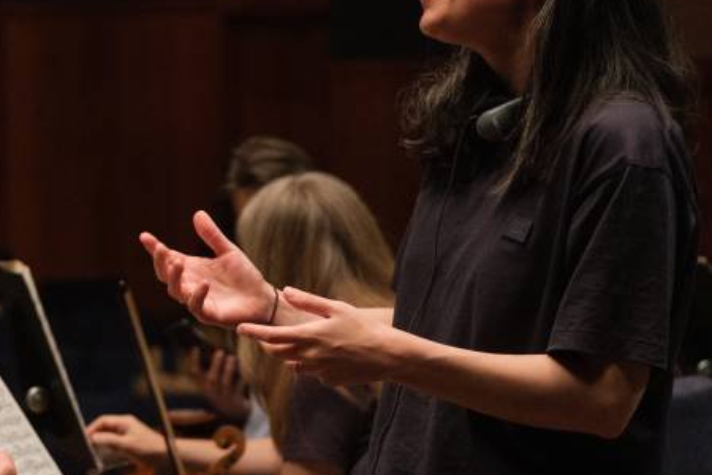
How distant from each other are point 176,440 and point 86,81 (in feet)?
24.4

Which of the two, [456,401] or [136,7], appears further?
[136,7]

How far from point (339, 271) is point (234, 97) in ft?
23.7

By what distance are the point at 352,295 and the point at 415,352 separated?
1476mm

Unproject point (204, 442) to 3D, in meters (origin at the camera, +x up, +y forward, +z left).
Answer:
(-0.46, 3.85, 0.34)

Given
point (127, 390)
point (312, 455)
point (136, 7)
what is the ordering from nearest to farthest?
point (312, 455) < point (127, 390) < point (136, 7)

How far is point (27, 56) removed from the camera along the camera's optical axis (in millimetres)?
11113

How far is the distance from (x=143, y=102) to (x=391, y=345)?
9082 mm

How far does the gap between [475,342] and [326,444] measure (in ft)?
3.83

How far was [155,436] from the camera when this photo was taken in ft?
11.9

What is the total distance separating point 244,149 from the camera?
17.3 ft

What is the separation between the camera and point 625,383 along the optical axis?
6.42 feet

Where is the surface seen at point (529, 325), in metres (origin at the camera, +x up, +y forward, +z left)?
(-0.10, 2.03, -0.20)

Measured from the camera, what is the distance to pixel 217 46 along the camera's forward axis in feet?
34.1

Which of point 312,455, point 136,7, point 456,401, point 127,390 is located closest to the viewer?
point 456,401

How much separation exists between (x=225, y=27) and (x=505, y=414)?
863 cm

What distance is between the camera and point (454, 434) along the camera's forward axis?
203cm

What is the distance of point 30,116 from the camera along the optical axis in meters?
11.2

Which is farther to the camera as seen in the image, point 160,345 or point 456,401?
point 160,345

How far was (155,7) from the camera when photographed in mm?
10590

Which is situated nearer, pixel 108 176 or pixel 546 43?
pixel 546 43

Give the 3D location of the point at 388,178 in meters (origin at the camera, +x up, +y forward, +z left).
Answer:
(0.33, 9.45, -0.18)

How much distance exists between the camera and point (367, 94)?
9512 mm
